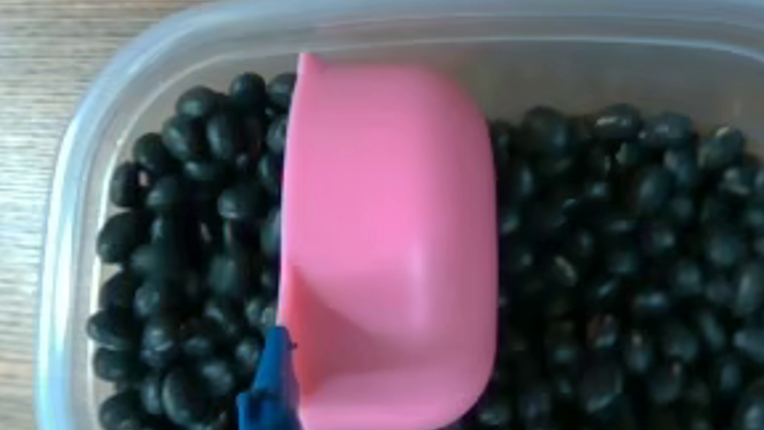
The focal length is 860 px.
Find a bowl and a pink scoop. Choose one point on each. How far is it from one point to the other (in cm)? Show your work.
Bowl: pixel (725, 49), depth ≈ 14.3 cm
Pink scoop: pixel (388, 218), depth ≈ 14.0 cm
Offset across the image ≈ 6.4 cm
Depth offset = 14.3 - 14.0 = 0.3 cm
Total distance = √(offset across the image² + depth offset²) = √(6.4² + 0.3²) = 6.4 cm
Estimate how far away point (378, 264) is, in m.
0.141
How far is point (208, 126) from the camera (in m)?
0.169
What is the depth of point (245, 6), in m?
0.166
